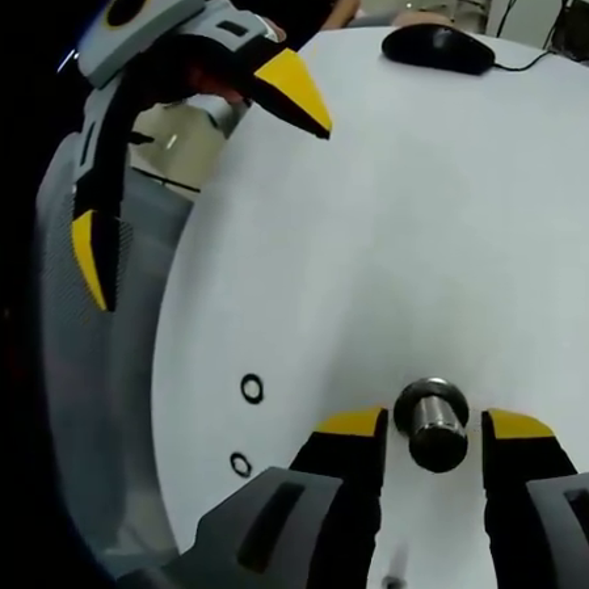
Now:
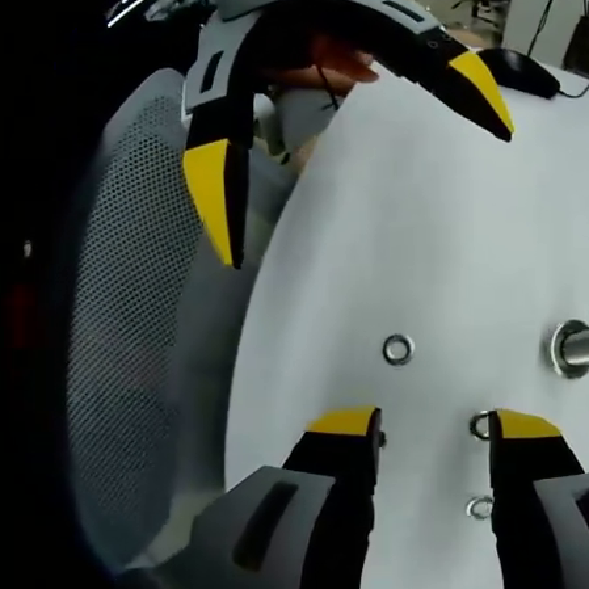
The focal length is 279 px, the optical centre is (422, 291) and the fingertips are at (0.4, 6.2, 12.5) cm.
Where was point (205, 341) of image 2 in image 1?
[131, 355]
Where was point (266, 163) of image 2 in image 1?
[159, 195]
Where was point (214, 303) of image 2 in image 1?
[133, 325]
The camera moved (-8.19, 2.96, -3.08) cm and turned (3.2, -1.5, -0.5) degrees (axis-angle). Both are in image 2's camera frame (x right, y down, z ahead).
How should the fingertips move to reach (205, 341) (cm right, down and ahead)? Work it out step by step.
Match in image 1: (131, 355)
Lens distortion: too large to triangulate
Estimated depth ≈ 16.1 cm
Right of the camera ≈ -16.4 cm
Down from the camera ≈ 3.8 cm
From the fingertips = (right, down, depth) - fingertips = (-16.4, 3.8, 16.1) - (0.4, 6.2, 12.5) = (-16.8, -2.4, 3.6) cm
Between the fingers? no
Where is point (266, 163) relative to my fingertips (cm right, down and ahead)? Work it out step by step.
Match in image 1: (159, 195)
Lens distortion: too large to triangulate
Estimated depth ≈ 17.9 cm
Right of the camera ≈ -12.3 cm
Down from the camera ≈ -10.1 cm
From the fingertips = (right, down, depth) - fingertips = (-12.3, -10.1, 17.9) - (0.4, 6.2, 12.5) = (-12.7, -16.3, 5.4) cm
Between the fingers? no
